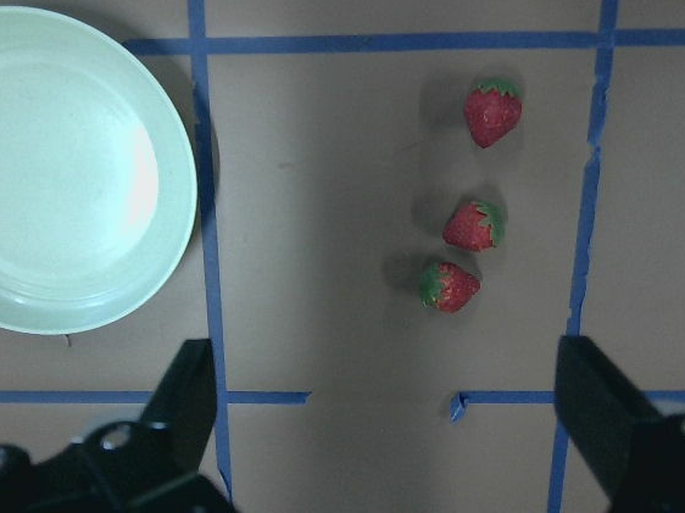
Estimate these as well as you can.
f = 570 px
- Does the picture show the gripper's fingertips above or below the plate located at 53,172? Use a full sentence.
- The gripper's fingertips appear below the plate located at 53,172 in the picture.
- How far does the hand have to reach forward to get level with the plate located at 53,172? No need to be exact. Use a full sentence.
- Measured along the approach axis, the fingertips are short of the plate located at 53,172 by 20 cm.
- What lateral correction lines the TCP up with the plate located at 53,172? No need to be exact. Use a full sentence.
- Laterally, the plate located at 53,172 lies away from the gripper tips by 19 cm to the left.
